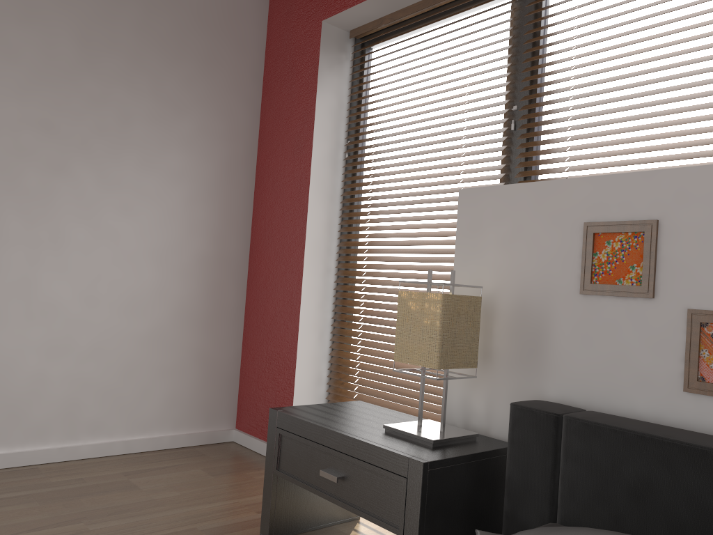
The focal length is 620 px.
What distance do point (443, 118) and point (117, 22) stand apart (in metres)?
1.55

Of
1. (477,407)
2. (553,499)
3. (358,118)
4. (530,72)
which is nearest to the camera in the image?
(553,499)

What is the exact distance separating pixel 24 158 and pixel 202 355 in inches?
47.7

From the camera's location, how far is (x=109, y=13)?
2.79m

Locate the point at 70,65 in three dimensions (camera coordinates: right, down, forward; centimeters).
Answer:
(-124, -88, 268)

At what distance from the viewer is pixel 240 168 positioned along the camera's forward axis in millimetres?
3239

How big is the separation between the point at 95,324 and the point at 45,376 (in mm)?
293

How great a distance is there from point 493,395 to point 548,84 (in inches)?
43.1

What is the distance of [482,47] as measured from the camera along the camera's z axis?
94.5 inches

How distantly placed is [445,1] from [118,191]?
167 centimetres

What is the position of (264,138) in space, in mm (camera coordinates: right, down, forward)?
(-482, -677, 3253)

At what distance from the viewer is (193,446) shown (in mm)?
3065

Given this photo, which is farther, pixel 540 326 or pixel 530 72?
pixel 530 72

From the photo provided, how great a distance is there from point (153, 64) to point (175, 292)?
1089mm

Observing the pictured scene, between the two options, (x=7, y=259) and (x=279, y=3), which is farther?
(x=279, y=3)

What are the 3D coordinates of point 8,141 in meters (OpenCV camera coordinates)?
(-1.43, -0.52, 2.53)

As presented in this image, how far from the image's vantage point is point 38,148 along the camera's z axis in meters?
2.61

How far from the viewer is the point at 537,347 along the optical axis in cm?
181

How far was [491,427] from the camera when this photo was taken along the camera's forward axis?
1.91m

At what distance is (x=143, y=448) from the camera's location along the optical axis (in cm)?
291

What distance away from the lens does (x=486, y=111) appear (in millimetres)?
2453

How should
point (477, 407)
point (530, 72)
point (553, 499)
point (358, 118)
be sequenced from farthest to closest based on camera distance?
point (358, 118) → point (530, 72) → point (477, 407) → point (553, 499)

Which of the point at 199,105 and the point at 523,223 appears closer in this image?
the point at 523,223
